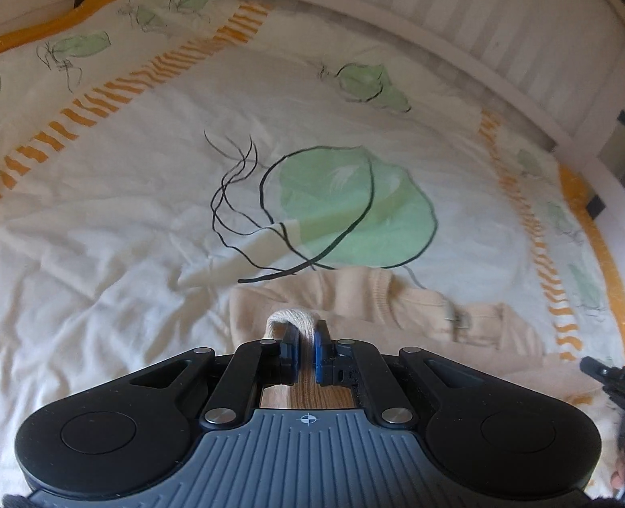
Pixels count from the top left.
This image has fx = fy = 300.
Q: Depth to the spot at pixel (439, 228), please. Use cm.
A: 37.0 cm
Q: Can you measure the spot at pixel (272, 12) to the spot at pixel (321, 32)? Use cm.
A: 15.4 cm
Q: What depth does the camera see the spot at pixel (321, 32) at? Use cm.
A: 67.3 cm
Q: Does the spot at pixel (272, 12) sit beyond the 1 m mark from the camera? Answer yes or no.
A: No
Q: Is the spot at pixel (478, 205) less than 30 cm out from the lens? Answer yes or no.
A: No
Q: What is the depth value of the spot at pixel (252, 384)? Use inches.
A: 2.8 in
